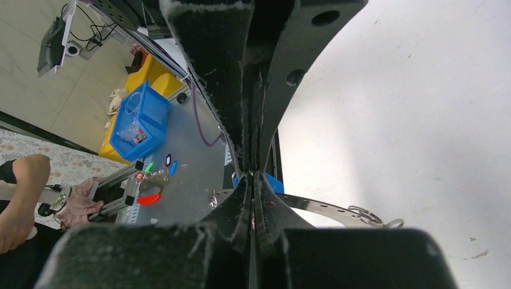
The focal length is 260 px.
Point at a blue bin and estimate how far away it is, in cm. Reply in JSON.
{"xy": [144, 106], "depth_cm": 83.8}
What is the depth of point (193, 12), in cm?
6.3
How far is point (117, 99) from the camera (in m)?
2.777
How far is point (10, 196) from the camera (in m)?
0.728
